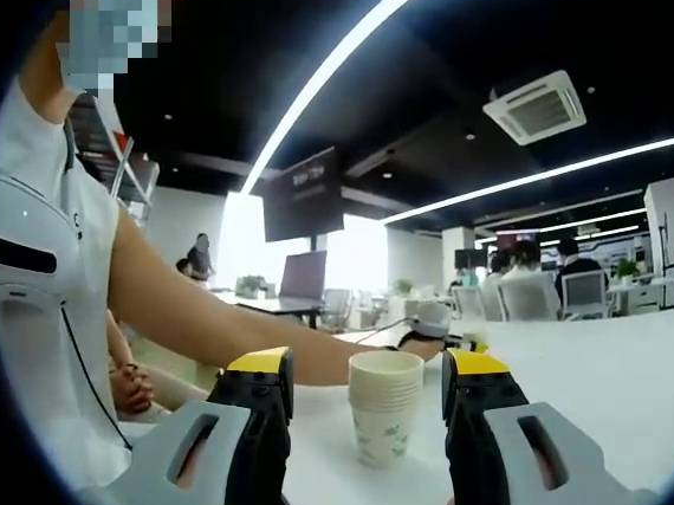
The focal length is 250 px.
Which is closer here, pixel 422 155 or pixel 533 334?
pixel 533 334

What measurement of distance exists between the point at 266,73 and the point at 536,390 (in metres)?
3.12

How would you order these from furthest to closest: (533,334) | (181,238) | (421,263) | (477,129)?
(421,263)
(181,238)
(477,129)
(533,334)

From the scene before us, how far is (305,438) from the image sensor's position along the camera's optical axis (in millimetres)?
265

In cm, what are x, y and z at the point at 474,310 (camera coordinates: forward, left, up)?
(243.4, -151.1, -66.7)

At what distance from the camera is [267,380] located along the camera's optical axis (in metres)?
0.09

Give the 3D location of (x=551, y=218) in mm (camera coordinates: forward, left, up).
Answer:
(4847, -5707, 854)

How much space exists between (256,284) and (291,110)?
6.711 feet

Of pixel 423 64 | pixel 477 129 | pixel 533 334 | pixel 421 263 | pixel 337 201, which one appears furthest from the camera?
pixel 421 263

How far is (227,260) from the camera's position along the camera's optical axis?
4734 millimetres

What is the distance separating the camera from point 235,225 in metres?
4.96

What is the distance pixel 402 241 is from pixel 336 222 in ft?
19.49

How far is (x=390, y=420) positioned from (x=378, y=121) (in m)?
3.49

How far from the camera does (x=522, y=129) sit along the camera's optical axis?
2129 mm

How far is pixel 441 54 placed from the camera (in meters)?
1.78

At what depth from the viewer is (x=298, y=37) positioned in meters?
1.69

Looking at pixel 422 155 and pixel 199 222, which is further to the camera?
pixel 199 222

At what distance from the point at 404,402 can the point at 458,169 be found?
4655 millimetres

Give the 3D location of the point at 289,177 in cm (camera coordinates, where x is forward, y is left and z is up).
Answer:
(125.6, 25.5, 38.6)

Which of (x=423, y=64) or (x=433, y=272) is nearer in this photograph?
(x=423, y=64)

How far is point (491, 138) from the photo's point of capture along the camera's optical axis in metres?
2.94

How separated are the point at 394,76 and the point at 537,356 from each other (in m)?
2.84

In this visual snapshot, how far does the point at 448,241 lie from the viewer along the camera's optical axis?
6528 mm
